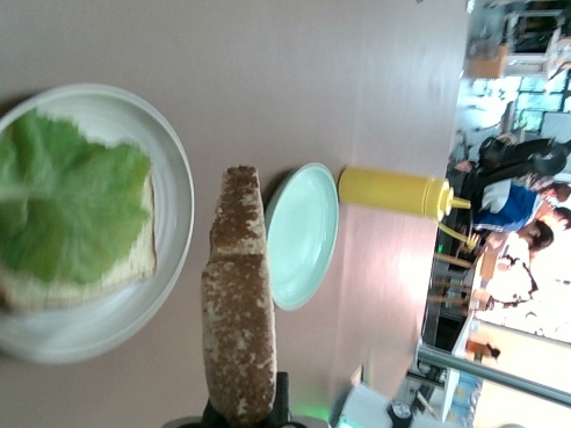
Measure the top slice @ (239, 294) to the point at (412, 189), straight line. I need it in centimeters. 60.0 cm.
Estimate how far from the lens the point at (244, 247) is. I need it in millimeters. 144 mm.
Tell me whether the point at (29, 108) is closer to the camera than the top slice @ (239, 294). No.
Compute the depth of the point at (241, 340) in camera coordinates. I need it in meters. 0.123 m.
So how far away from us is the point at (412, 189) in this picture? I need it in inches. 27.1 in.
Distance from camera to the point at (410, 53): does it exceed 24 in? Yes.
